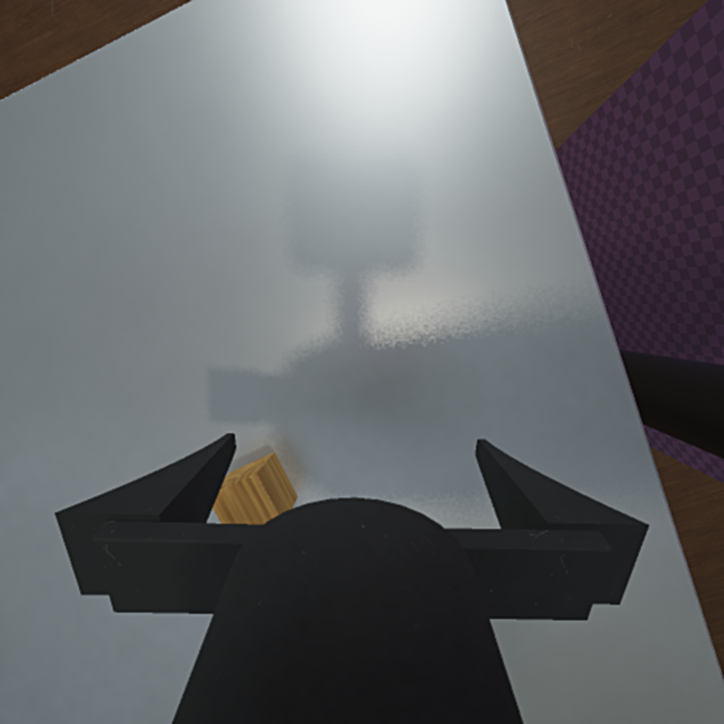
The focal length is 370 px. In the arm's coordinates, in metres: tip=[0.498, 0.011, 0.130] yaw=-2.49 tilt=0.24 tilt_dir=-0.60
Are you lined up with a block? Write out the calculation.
Block: at (255, 493)
Where the gripper would land: (364, 411)
Error right in the image ≈ -0.048 m
Error up in the image ≈ -0.034 m
Image right, in the arm's axes = (cos(yaw), sin(yaw)) = (cos(-2.49), sin(-2.49)) = (-0.795, -0.606)
Image up, in the arm's axes = (-sin(yaw), cos(yaw)) = (0.606, -0.795)
Move = error right × image right + error up × image up = -0.048 × (-0.795, -0.606) + (-0.034) × (0.606, -0.795) = (0.018, 0.056) m
New position = tip + move = (0.498, 0.011) + (0.018, 0.056) = (0.516, 0.067) m
Length of the move = √(0.018² + 0.056²) = 0.059 m
Lined up (within 0.02 m)? 0.059 ≥ 0.02, so no
